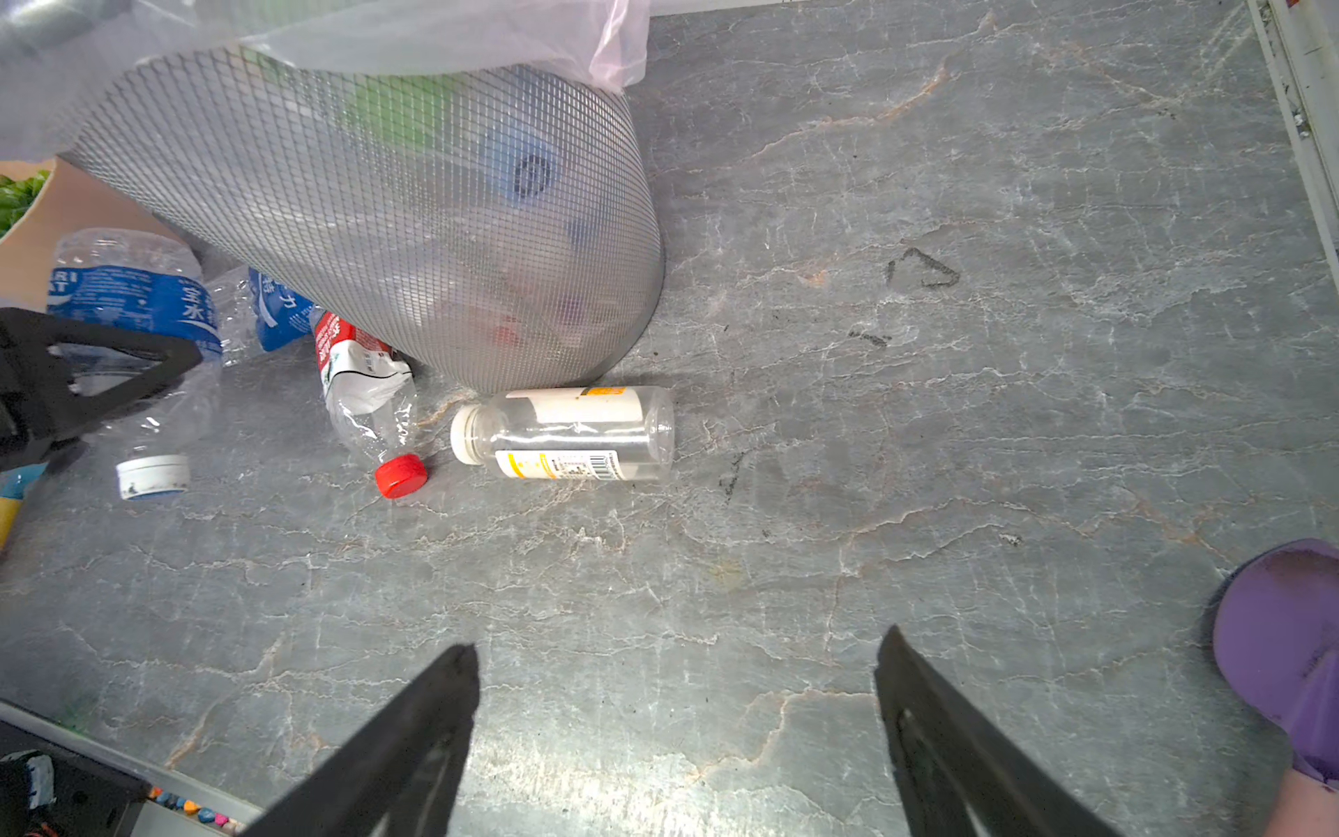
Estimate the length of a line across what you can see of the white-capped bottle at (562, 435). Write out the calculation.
True size ≈ 5.5 cm
Endpoints: (561, 389), (563, 478)
Size in pixels = √((563 − 561)² + (478 − 389)²) = 89 px
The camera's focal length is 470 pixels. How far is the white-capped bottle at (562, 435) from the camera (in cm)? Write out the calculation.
Distance = focal length × true size ÷ size in pixels = 470 × 5.5 ÷ 89 = 29.0 cm
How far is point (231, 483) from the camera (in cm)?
40.9
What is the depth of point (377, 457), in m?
0.352
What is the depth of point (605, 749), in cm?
28.1
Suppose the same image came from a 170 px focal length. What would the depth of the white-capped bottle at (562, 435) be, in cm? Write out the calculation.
Distance = focal length × true size ÷ size in pixels = 170 × 5.5 ÷ 89 = 10.5 cm
